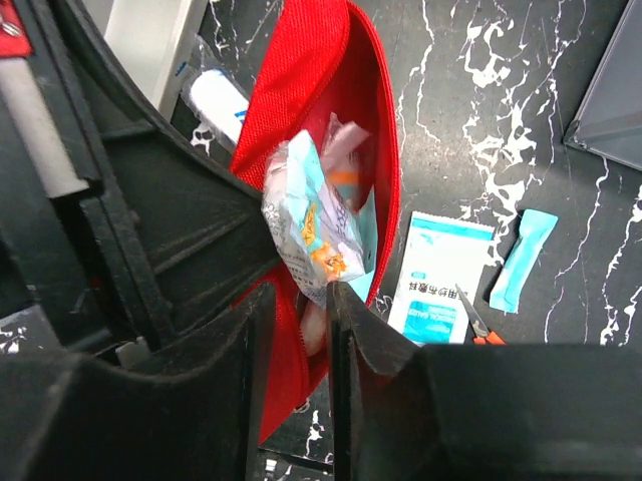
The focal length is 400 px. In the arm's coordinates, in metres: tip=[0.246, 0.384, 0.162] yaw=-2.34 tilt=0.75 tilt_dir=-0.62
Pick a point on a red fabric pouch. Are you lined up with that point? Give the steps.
Red fabric pouch: pixel (301, 80)
Spot straight below the gripper: (300, 288)
Gap right in the picture ≈ 0.001 m
Gap up in the picture ≈ 0.076 m
Picture right, in the arm's axes = (cos(yaw), sin(yaw)) = (cos(-2.34), sin(-2.34)) = (-0.696, -0.718)
Picture up, in the arm's axes = (-sin(yaw), cos(yaw)) = (0.718, -0.696)
Move = gap right × picture right + gap up × picture up = 0.001 × (-0.696, -0.718) + 0.076 × (0.718, -0.696) = (0.054, -0.054) m
New position = tip + move = (0.246, 0.384) + (0.054, -0.054) = (0.300, 0.330) m
Distance to move = √(0.054² + (-0.054)²) = 0.076 m
Lined up (within 0.02 m)? 0.076 ≥ 0.02, so no
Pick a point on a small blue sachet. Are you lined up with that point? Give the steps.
Small blue sachet: pixel (523, 256)
Spot straight below the gripper: (300, 288)
Gap right in the picture ≈ 0.136 m
Gap up in the picture ≈ -0.009 m (measured parallel to the ground, though from here the point appears above the landing spot)
Picture right, in the arm's axes = (cos(yaw), sin(yaw)) = (cos(-2.34), sin(-2.34)) = (-0.696, -0.718)
Picture up, in the arm's axes = (-sin(yaw), cos(yaw)) = (0.718, -0.696)
Move = gap right × picture right + gap up × picture up = 0.136 × (-0.696, -0.718) + (-0.009) × (0.718, -0.696) = (-0.101, -0.091) m
New position = tip + move = (0.246, 0.384) + (-0.101, -0.091) = (0.145, 0.293) m
Distance to move = √((-0.101)² + (-0.091)²) = 0.136 m
Lined up (within 0.02 m)? 0.136 ≥ 0.02, so no
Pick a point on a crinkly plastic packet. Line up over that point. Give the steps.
Crinkly plastic packet: pixel (307, 220)
Spot straight below the gripper: (300, 288)
Gap right in the picture ≈ 0.004 m
Gap up in the picture ≈ 0.026 m
Picture right, in the arm's axes = (cos(yaw), sin(yaw)) = (cos(-2.34), sin(-2.34)) = (-0.696, -0.718)
Picture up, in the arm's axes = (-sin(yaw), cos(yaw)) = (0.718, -0.696)
Move = gap right × picture right + gap up × picture up = 0.004 × (-0.696, -0.718) + 0.026 × (0.718, -0.696) = (0.016, -0.021) m
New position = tip + move = (0.246, 0.384) + (0.016, -0.021) = (0.262, 0.363) m
Distance to move = √(0.016² + (-0.021)²) = 0.026 m
Lined up to begin with (within 0.02 m)? 0.026 ≥ 0.02, so no
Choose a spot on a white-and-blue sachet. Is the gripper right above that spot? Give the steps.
White-and-blue sachet: pixel (442, 277)
Spot straight below the gripper: (300, 288)
Gap right in the picture ≈ 0.081 m
Gap up in the picture ≈ -0.025 m (measured parallel to the ground, though from here the point appears above the landing spot)
Picture right, in the arm's axes = (cos(yaw), sin(yaw)) = (cos(-2.34), sin(-2.34)) = (-0.696, -0.718)
Picture up, in the arm's axes = (-sin(yaw), cos(yaw)) = (0.718, -0.696)
Move = gap right × picture right + gap up × picture up = 0.081 × (-0.696, -0.718) + (-0.025) × (0.718, -0.696) = (-0.074, -0.041) m
New position = tip + move = (0.246, 0.384) + (-0.074, -0.041) = (0.172, 0.343) m
Distance to move = √((-0.074)² + (-0.041)²) = 0.085 m
Lined up (within 0.02 m)? 0.085 ≥ 0.02, so no
